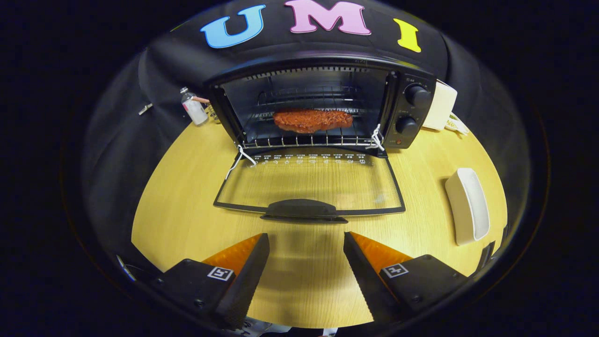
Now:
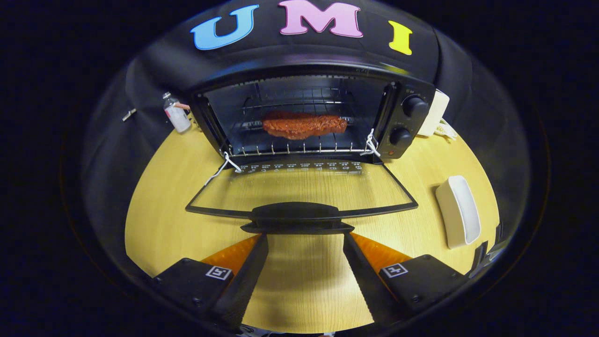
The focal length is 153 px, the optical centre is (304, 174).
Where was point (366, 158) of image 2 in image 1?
[371, 152]
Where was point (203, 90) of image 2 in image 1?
[219, 81]
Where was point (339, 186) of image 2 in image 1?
[346, 177]
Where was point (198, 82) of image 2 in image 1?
[214, 75]
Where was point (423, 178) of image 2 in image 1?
[433, 169]
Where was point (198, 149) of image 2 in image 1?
[214, 140]
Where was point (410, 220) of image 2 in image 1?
[418, 211]
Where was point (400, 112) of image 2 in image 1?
[403, 100]
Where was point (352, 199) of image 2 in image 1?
[359, 187]
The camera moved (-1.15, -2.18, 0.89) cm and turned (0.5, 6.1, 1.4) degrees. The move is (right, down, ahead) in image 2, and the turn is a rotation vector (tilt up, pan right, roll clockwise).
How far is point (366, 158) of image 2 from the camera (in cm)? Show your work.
In image 1: (371, 152)
Lens distortion: too large to triangulate
Depth by eye ~ 25.5 cm
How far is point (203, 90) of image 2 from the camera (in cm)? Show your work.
In image 1: (219, 81)
Lens distortion: too large to triangulate
Depth by eye ~ 12.5 cm
